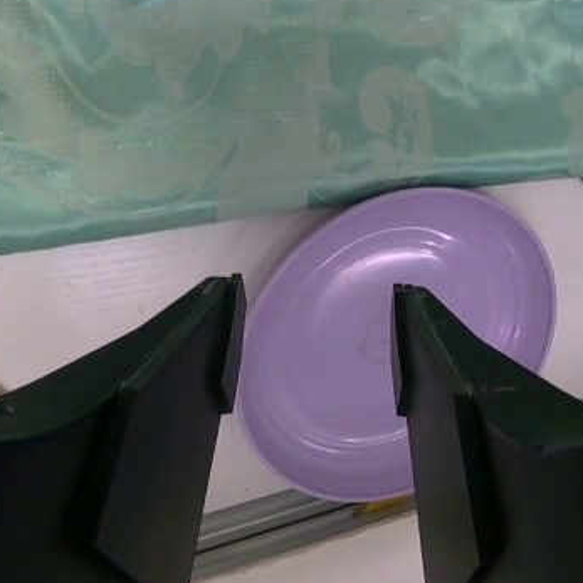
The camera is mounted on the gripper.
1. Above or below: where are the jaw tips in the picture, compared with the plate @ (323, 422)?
above
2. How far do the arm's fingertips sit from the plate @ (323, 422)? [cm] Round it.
26
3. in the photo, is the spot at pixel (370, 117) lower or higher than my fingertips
higher
